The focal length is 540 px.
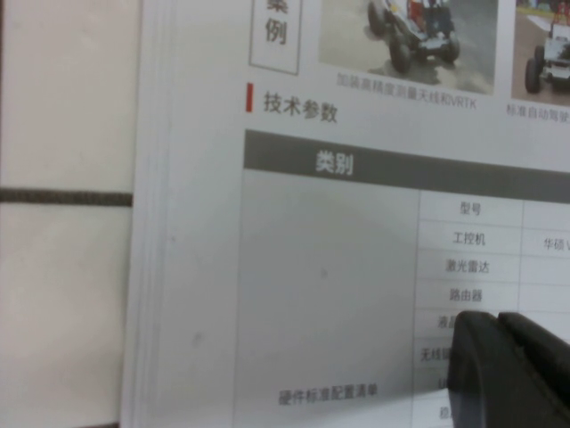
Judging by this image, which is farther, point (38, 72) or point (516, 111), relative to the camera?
point (516, 111)

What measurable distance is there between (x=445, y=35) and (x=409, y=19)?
1.1 cm

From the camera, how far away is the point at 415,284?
13.0 centimetres

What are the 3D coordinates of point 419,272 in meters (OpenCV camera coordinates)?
(0.034, 0.012, 0.131)

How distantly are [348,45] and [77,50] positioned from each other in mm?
61

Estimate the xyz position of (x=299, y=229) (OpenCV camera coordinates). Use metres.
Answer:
(0.004, 0.002, 0.122)

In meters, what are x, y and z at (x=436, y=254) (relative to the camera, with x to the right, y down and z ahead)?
(0.039, 0.008, 0.134)

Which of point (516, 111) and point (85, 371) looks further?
point (516, 111)

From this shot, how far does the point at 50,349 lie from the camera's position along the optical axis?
101 millimetres

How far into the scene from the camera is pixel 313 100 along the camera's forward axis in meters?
0.12

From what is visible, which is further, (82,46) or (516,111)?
(516,111)

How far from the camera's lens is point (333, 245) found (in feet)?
0.41

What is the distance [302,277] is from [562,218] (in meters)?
0.08

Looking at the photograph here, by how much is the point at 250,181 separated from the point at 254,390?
0.04m

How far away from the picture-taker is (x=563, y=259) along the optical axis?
147 mm

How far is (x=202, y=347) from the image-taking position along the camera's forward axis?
4.35 inches

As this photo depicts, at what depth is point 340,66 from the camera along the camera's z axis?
0.13 metres

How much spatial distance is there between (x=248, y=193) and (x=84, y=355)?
0.152ft

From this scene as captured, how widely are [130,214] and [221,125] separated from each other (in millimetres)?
27

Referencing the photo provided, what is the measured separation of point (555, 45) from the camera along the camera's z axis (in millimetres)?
151

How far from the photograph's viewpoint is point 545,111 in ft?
0.49
